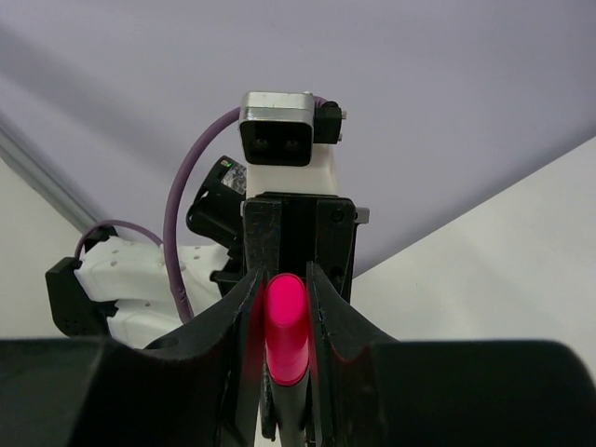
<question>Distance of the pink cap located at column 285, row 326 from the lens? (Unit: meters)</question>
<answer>The z-distance from the camera to the pink cap located at column 285, row 326 is 0.115 meters.</answer>
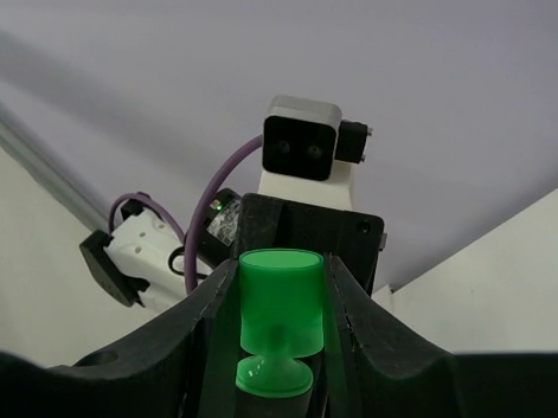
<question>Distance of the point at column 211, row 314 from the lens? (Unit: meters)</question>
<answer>The z-distance from the camera to the point at column 211, row 314 is 0.095 meters.</answer>
